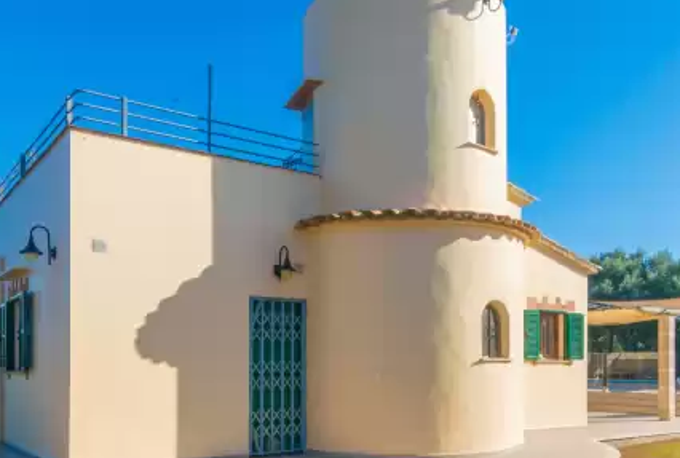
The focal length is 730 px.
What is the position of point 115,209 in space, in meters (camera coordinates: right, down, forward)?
(-2.81, -0.24, 9.47)

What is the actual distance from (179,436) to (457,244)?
454 cm

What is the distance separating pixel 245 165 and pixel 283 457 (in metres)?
4.14

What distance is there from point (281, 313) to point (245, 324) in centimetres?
64

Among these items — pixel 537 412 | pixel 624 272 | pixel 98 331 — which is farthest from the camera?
pixel 624 272

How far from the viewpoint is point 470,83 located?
11.1m

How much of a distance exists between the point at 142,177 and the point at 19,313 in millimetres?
3201

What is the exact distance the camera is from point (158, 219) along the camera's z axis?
32.0 feet

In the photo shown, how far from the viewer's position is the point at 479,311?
10.3 metres

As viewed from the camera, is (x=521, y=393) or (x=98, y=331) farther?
(x=521, y=393)

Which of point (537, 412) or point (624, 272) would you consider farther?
point (624, 272)

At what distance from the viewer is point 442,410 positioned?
32.7 feet

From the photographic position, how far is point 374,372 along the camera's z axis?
10.1m

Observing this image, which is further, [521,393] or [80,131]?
[521,393]

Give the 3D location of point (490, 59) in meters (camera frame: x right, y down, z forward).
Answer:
(2.40, -2.67, 11.40)

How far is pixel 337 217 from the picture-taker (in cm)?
1040

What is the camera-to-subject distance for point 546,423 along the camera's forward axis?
1402 centimetres

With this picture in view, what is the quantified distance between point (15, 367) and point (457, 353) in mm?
6639

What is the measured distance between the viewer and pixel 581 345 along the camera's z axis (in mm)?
14709

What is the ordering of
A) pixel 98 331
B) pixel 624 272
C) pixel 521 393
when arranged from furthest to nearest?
pixel 624 272 > pixel 521 393 > pixel 98 331

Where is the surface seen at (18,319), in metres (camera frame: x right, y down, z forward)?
(-4.74, 1.36, 11.21)

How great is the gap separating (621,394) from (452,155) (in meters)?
9.60

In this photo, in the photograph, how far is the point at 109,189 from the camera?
942cm
